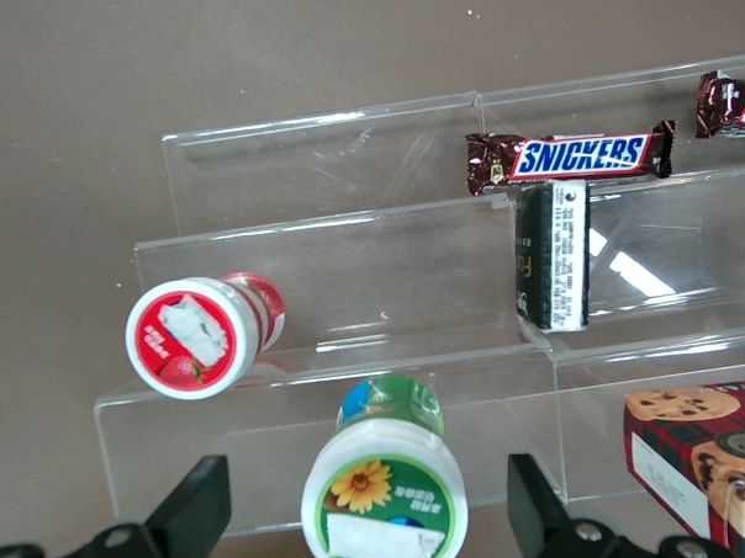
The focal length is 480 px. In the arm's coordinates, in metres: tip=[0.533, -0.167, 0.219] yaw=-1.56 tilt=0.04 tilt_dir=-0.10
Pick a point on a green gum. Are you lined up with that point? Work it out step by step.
Green gum: pixel (384, 503)
Spot straight below the gripper: (370, 459)
Gap right in the picture ≈ 0.005 m
Gap up in the picture ≈ -0.012 m
Picture right, in the arm's axes = (cos(yaw), sin(yaw)) = (cos(-1.56), sin(-1.56)) = (0.011, -1.000)
Picture up, in the arm's axes = (-sin(yaw), cos(yaw)) = (1.000, 0.011)
Move = gap right × picture right + gap up × picture up = 0.005 × (0.011, -1.000) + (-0.012) × (1.000, 0.011) = (-0.012, -0.005) m
Goal = tip + move = (0.533, -0.167) + (-0.012, -0.005) = (0.521, -0.172) m
Distance to move = √((-0.012)² + (-0.005)²) = 0.013 m
Lined up (within 0.02 m)? 0.013 < 0.02, so yes
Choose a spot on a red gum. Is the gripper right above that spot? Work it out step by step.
Red gum: pixel (196, 336)
Spot straight below the gripper: (370, 459)
Gap right in the picture ≈ -0.079 m
Gap up in the picture ≈ 0.032 m
Picture right, in the arm's axes = (cos(yaw), sin(yaw)) = (cos(-1.56), sin(-1.56)) = (0.011, -1.000)
Picture up, in the arm's axes = (-sin(yaw), cos(yaw)) = (1.000, 0.011)
Move = gap right × picture right + gap up × picture up = -0.079 × (0.011, -1.000) + 0.032 × (1.000, 0.011) = (0.031, 0.079) m
Goal = tip + move = (0.533, -0.167) + (0.031, 0.079) = (0.564, -0.088) m
Distance to move = √(0.031² + 0.079²) = 0.085 m
Lined up (within 0.02 m)? 0.085 ≥ 0.02, so no
